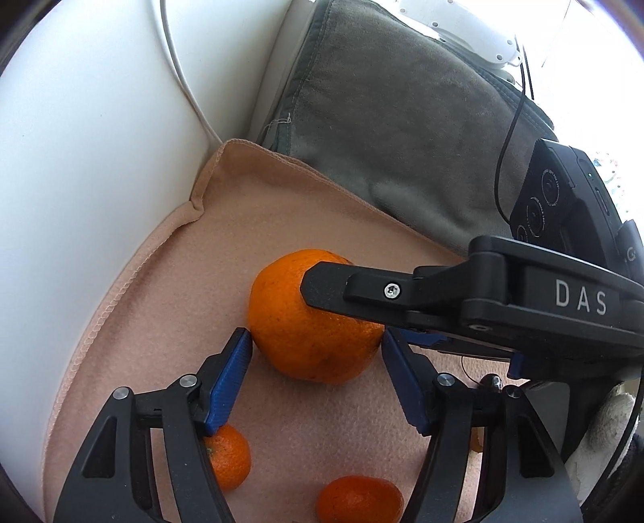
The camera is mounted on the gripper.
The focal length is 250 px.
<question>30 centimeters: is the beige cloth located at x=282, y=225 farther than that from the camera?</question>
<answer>No.</answer>
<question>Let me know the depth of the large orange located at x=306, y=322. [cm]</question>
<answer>It's roughly 9.7 centimeters from the lens.</answer>
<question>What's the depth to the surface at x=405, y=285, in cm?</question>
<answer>Looks like 6.9 centimeters.</answer>
